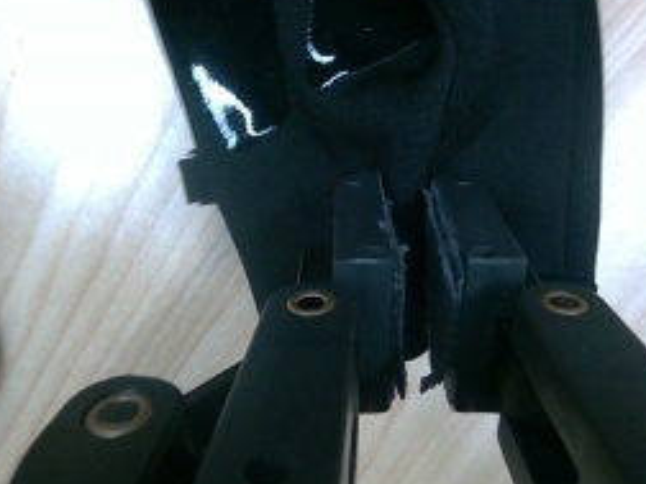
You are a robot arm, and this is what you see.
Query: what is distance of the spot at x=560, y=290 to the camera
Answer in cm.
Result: 8 cm
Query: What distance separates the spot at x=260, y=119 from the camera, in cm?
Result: 11 cm
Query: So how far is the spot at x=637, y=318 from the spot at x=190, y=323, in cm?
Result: 12 cm
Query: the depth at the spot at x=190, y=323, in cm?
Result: 15 cm
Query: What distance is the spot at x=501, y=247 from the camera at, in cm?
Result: 8 cm
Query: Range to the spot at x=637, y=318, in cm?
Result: 14 cm
